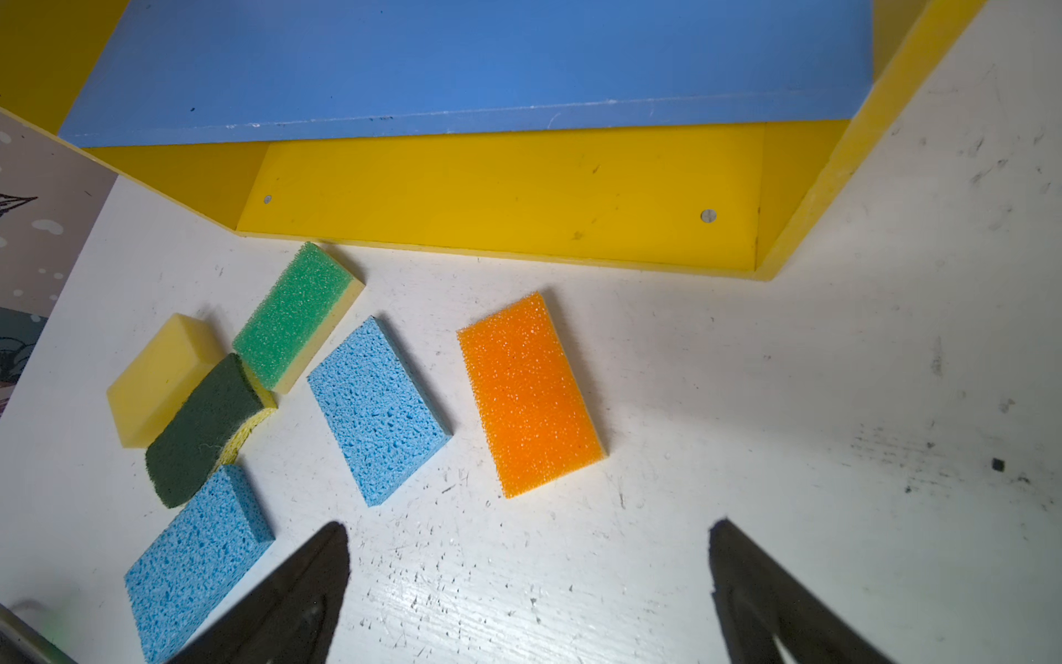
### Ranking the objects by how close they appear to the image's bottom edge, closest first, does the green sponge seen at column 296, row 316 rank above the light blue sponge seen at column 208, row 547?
no

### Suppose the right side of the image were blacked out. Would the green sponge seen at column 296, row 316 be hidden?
no

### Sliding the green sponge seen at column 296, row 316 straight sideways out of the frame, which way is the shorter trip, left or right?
left

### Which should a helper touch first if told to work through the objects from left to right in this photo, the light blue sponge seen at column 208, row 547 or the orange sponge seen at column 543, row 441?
the light blue sponge

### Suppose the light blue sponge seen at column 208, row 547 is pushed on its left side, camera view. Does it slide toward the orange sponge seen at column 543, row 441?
yes

